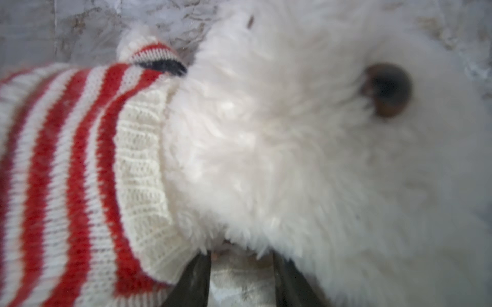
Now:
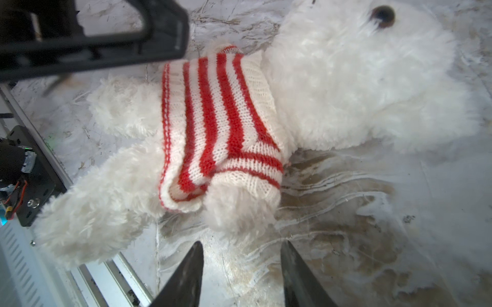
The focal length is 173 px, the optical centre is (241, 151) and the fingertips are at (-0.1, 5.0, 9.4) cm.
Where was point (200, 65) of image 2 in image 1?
[65, 92]
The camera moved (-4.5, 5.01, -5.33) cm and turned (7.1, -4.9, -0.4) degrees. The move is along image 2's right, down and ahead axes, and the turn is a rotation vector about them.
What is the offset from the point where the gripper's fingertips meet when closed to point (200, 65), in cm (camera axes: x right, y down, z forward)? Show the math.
Same point in image 1: (65, 92)
Lens distortion: small
Corrected for the turn = (65, 92) rotated by (-7.1, 4.9, 0.4) degrees = (98, 118)
Shift in x = 98 − 200 = -102 px
Pixels from centre = 98 − 241 = -143 px
Depth = (focal length × move right − pixels from centre × move ahead) / shift = (173 × (-4.5) − (-143) × (-5.33)) / (-102) = (-778.5 − 762.19) / (-102) = -1540.69 / (-102) = 15.1 cm
Right of the camera ≈ -3.7 cm
Down from the camera ≈ -7.0 cm
From the fingertips = (right, down, depth) − fingertips = (-3.7, -7.0, 15.1) − (-0.1, 5.0, 9.4) = (-3.6, -12.0, 5.7) cm
If I closed now, would that point be between the fingertips? no
